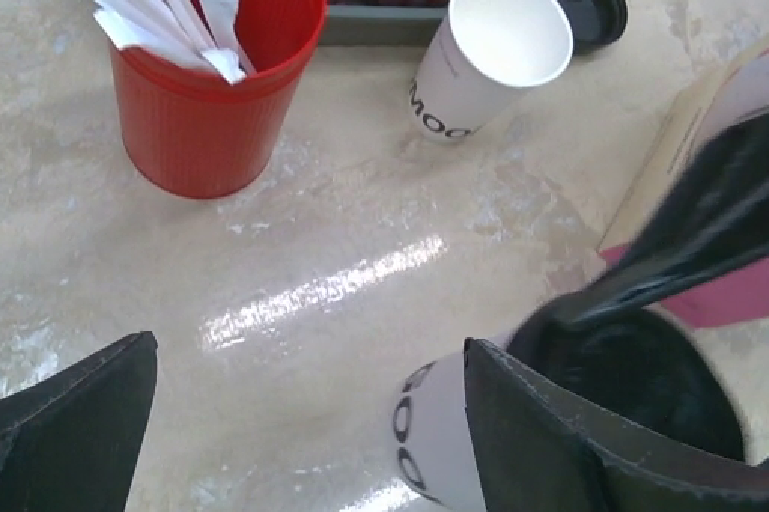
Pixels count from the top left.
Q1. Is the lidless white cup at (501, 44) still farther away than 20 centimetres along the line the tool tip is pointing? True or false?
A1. true

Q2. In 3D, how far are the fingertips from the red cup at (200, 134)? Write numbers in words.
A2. twenty centimetres

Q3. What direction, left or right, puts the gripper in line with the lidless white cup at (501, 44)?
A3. right

